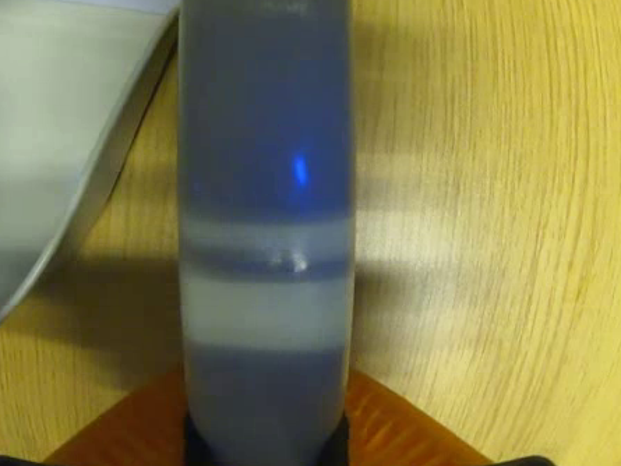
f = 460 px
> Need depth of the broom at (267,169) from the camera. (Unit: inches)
~3.0 in
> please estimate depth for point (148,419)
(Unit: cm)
~9.5 cm
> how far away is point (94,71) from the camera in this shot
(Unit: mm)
~118 mm
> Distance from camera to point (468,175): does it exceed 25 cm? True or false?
false
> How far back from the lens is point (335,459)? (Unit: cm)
~8.4 cm
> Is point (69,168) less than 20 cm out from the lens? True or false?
true
